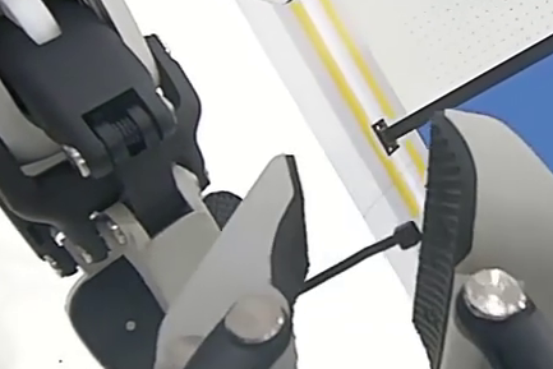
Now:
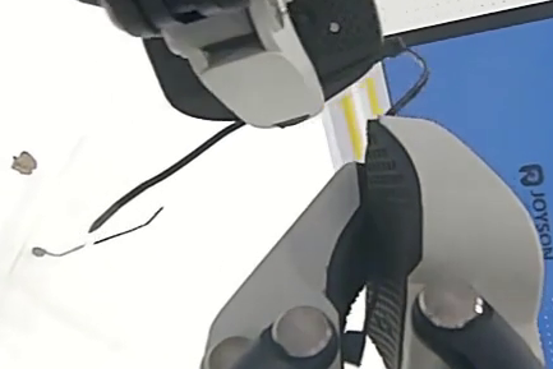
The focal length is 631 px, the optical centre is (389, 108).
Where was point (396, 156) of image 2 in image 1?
moved
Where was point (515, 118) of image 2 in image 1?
out of view
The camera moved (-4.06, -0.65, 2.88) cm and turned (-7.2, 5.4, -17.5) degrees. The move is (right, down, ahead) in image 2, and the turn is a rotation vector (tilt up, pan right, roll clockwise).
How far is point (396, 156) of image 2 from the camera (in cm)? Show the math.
Match in image 1: it moved, so can't triangulate
Estimated depth ~ 10.0 cm
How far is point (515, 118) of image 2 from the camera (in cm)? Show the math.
Match in image 1: out of view, so can't triangulate
Estimated depth ~ 182.2 cm
